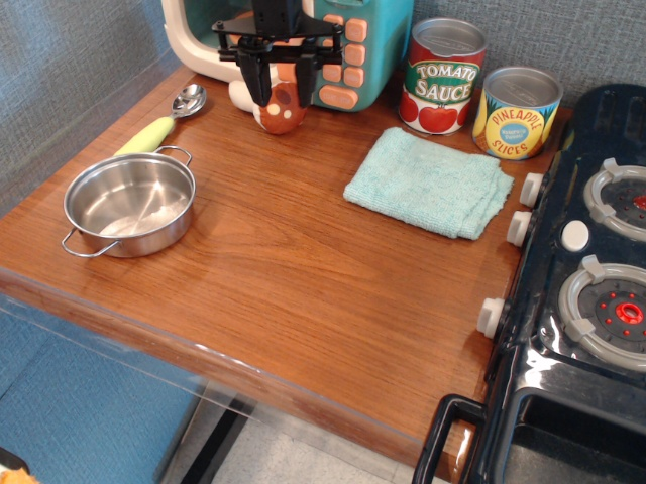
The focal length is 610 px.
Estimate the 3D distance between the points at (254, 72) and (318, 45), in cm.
5.5
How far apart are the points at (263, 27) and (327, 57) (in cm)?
5.4
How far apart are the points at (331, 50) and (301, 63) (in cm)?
2.5
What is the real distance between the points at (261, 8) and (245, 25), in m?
0.03
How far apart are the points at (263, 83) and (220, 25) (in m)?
0.06
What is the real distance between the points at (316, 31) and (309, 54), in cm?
1.8
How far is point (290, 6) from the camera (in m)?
0.44
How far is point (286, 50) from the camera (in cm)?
48.0
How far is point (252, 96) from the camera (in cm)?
50.6
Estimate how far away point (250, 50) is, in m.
0.48
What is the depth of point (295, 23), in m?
0.46
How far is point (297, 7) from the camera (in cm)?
46.2
